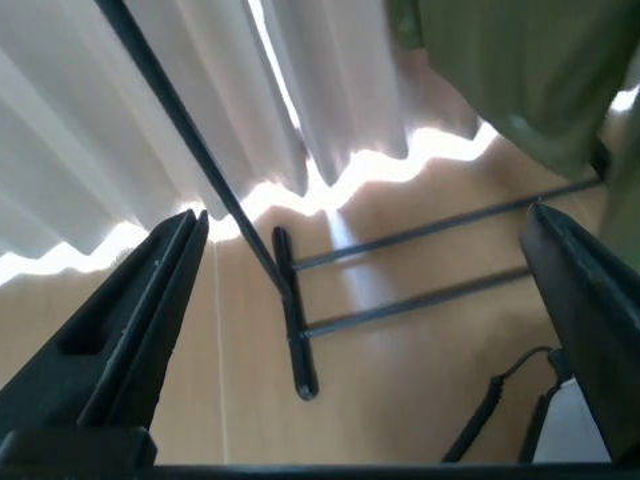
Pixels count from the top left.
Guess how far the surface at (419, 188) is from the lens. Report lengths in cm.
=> roughly 101.5 centimeters
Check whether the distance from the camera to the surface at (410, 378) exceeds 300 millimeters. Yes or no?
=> yes
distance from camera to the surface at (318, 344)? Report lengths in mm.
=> roughly 865 millimeters
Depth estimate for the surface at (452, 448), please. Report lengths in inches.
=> roughly 28.0 inches
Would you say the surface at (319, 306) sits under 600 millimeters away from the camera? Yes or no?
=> no
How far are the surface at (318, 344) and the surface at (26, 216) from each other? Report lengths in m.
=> roughly 0.684 meters
